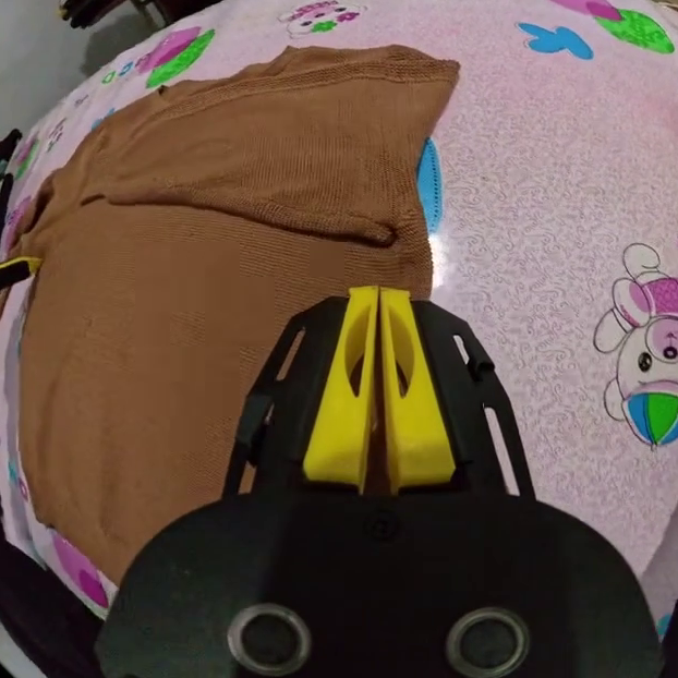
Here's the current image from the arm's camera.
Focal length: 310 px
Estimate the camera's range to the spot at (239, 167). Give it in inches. Looks like 8.1 in.
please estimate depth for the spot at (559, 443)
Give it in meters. Looks like 0.136 m.
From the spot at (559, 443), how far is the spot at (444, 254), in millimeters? approx 126 mm
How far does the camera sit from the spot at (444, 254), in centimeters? That's 16.5 cm.
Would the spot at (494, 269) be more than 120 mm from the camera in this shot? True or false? true
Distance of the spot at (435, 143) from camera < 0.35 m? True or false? true
